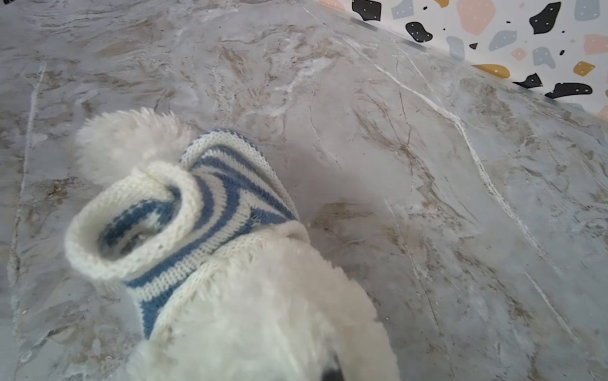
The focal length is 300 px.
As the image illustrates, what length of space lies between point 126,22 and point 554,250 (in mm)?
650

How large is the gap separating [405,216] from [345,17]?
365 mm

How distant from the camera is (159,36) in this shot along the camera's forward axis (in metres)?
0.455

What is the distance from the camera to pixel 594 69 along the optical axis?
42.1cm

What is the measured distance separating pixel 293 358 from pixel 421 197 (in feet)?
1.005

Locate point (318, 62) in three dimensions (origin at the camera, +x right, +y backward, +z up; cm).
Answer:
(2.3, -45.1, 18.4)

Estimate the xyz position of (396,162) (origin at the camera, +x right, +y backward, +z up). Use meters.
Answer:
(0.117, -0.373, 0.033)

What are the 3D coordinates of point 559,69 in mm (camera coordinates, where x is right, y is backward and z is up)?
(391, -442, 174)

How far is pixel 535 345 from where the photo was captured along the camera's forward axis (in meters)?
0.285

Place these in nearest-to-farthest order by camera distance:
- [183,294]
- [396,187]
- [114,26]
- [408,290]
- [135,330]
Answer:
[183,294]
[135,330]
[408,290]
[396,187]
[114,26]

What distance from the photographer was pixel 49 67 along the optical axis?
1.348ft

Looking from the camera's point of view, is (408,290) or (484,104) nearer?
(408,290)

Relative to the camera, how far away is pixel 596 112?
0.455m

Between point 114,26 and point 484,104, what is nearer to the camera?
point 484,104

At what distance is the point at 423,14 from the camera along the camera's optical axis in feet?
1.588

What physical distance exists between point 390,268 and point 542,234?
0.187 metres

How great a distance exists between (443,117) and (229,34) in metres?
0.346

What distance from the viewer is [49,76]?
404 millimetres

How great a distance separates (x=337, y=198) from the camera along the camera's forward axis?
34.4cm

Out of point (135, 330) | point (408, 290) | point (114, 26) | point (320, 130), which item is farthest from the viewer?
point (114, 26)

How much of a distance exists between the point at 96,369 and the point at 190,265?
0.225 metres

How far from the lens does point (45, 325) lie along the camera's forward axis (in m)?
0.271

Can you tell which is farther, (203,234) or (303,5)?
(303,5)
